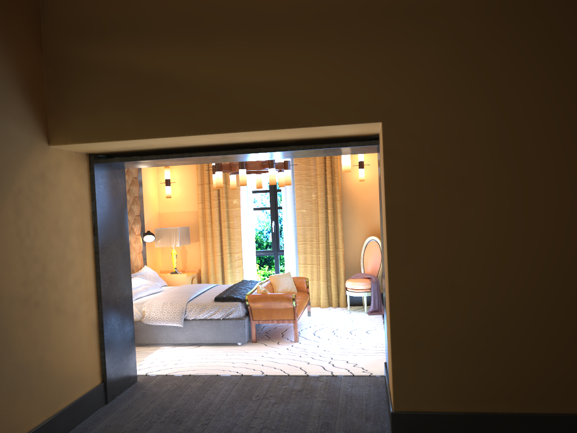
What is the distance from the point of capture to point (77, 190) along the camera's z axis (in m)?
4.14

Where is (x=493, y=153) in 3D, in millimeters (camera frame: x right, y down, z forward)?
(1360, -487, 3316)

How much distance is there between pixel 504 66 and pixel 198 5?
2150mm

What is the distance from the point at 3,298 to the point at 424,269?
110 inches

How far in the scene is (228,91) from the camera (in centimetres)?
357

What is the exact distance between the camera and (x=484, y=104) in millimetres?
3312

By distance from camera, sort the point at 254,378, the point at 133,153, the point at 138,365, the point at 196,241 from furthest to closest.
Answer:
the point at 196,241, the point at 138,365, the point at 254,378, the point at 133,153

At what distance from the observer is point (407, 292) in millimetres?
3436

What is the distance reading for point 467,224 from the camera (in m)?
3.36

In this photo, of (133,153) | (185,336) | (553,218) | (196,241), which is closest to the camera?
(553,218)

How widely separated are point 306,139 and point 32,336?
8.25ft

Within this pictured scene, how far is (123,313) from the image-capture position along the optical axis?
4.75 meters

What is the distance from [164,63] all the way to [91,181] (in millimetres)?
1343

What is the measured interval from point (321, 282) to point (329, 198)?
1369mm

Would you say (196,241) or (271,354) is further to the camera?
(196,241)

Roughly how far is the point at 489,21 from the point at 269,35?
147cm

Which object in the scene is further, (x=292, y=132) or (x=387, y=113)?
(x=292, y=132)

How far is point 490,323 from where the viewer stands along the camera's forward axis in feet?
11.0

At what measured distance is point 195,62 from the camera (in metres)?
3.59

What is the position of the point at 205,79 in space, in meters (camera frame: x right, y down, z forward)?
(-0.60, -1.06, 3.59)

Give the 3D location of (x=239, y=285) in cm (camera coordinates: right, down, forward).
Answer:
(-68, 81, 701)

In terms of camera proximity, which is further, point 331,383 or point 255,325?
point 255,325

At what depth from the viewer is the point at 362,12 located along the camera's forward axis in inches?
134
